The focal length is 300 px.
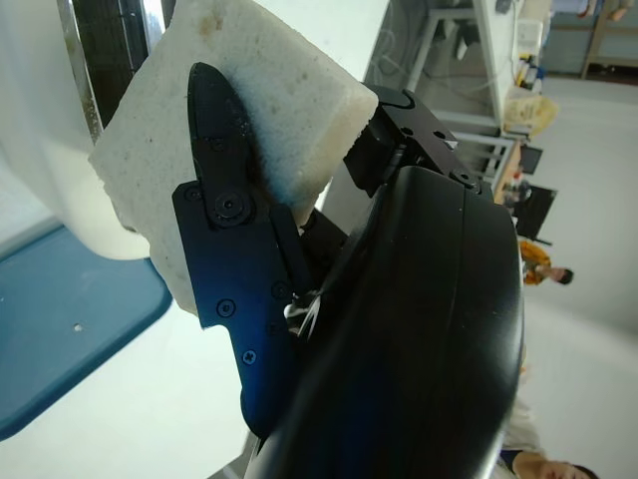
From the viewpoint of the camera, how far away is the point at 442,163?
0.094 metres

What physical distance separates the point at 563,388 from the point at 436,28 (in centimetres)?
314.7

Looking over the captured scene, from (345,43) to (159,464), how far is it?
0.777 m

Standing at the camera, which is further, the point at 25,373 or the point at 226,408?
the point at 226,408

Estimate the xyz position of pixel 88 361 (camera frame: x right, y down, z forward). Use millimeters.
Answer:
(-257, 149, 347)

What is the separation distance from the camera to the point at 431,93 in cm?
236.8

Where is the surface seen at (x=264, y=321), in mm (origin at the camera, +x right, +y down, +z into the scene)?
(-10, 20, 70)

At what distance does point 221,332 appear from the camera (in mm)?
520

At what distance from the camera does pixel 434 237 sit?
0.065m

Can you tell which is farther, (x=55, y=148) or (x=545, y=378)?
(x=545, y=378)

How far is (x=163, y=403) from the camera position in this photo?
470 mm

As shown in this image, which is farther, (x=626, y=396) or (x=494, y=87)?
(x=626, y=396)

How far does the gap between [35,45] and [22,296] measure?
26.1cm

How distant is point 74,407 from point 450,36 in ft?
9.405

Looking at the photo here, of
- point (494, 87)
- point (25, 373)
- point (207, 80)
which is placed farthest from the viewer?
point (494, 87)

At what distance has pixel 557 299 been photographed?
2941mm

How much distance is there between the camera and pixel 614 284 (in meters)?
2.784

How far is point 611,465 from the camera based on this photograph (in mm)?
2177

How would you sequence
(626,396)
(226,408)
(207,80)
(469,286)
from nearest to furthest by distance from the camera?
(469,286) < (207,80) < (226,408) < (626,396)

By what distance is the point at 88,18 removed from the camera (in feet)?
0.457

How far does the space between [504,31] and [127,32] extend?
1.439m

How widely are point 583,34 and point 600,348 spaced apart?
334.2cm

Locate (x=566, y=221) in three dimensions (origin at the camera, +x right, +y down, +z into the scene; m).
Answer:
(2.763, -0.141, 3.162)
